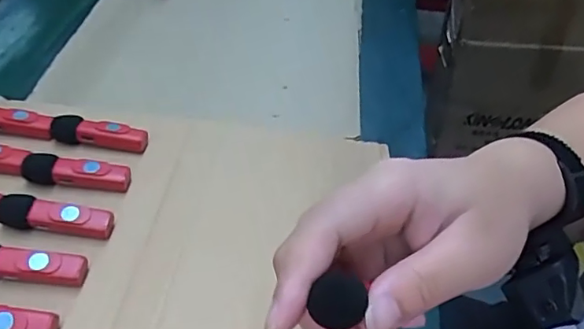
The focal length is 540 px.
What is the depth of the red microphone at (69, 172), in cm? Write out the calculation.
Edges: (21, 166), (131, 178)
Actual size across the line of sight: about 7.0 cm
Size in the image = sqrt((131 - 21)^2 + (178 - 166)^2) = 111 px
Depth = focal length * actual size / size in the image = 540 * 7.0 / 111 = 34.1 cm
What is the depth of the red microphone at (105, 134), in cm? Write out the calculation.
Edges: (50, 126), (148, 140)
Actual size across the line of sight: about 6.8 cm
Size in the image = sqrt((148 - 50)^2 + (140 - 126)^2) = 99 px
Depth = focal length * actual size / size in the image = 540 * 6.8 / 99 = 37.1 cm
